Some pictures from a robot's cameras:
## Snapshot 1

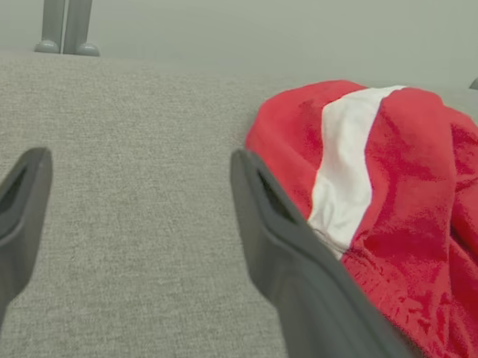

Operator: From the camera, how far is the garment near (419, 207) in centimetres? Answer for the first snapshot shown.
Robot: 26.1
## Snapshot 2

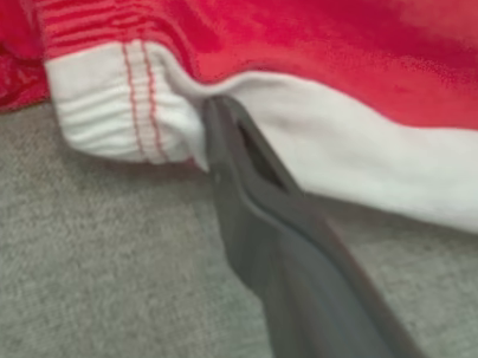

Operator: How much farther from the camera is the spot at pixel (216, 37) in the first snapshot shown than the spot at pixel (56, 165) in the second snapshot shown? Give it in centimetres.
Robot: 69.3
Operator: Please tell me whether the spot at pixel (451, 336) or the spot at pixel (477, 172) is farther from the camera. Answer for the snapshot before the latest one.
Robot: spot at pixel (477, 172)
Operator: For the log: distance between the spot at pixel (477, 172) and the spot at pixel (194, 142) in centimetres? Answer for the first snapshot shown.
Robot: 17.0
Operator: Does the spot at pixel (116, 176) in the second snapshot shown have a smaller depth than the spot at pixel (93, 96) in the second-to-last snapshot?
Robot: Yep
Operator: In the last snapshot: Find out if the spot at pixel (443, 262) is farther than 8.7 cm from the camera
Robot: Yep
